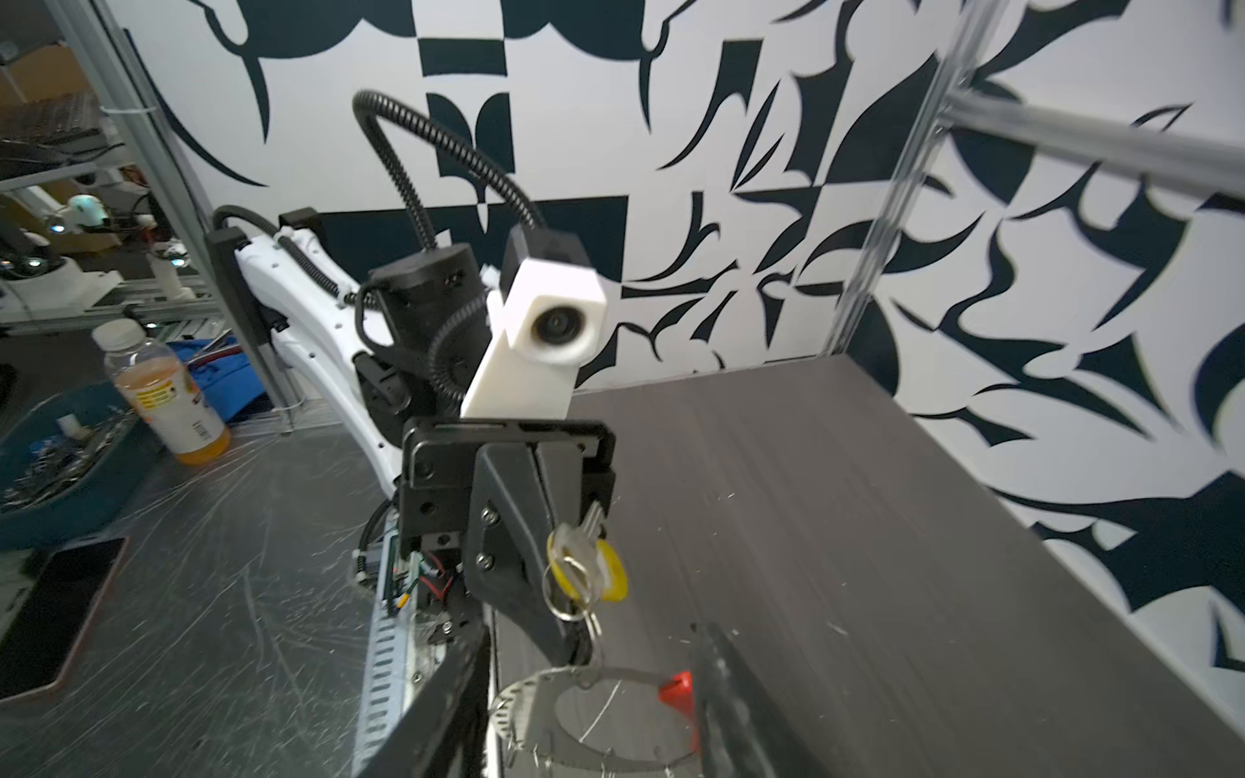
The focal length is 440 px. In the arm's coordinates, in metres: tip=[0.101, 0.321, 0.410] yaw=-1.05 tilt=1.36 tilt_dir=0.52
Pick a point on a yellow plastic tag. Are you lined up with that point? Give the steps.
Yellow plastic tag: at (607, 572)
Spot straight below the gripper: below the picture
Gap right in the picture ≈ 0.007 m
Gap up in the picture ≈ 0.046 m
Picture right, in the arm's axes = (cos(yaw), sin(yaw)) = (cos(-1.05), sin(-1.05)) = (0.498, -0.867)
Picture up, in the arm's axes = (-sin(yaw), cos(yaw)) = (0.867, 0.498)
Move = gap right * picture right + gap up * picture up = 0.007 * (0.498, -0.867) + 0.046 * (0.867, 0.498) = (0.043, 0.017) m
Goal = tip + move = (0.101, 0.321) + (0.043, 0.017) = (0.144, 0.338) m
Distance to move = sqrt(0.043^2 + 0.017^2) = 0.046 m
Lined up (within 0.02 m)? 0.046 >= 0.02, so no
